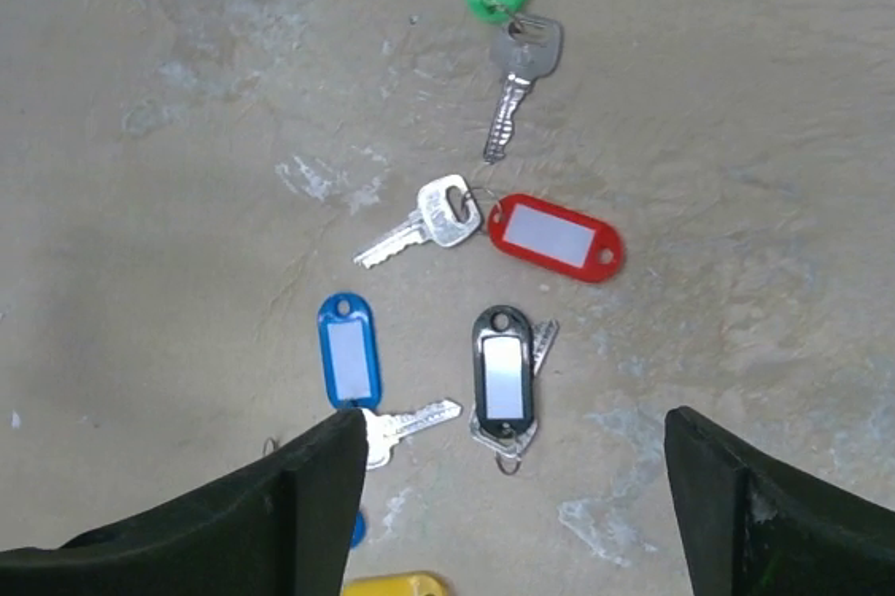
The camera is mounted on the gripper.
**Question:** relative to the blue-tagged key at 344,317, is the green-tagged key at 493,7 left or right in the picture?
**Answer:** Right.

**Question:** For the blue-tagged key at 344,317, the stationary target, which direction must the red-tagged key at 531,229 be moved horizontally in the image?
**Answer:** Left.

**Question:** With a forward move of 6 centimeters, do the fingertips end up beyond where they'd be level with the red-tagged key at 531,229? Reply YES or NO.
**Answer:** NO.

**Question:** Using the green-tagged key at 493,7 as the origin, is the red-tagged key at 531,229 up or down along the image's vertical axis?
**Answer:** Down.

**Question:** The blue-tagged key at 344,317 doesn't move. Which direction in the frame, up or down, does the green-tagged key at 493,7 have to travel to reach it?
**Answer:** Down.

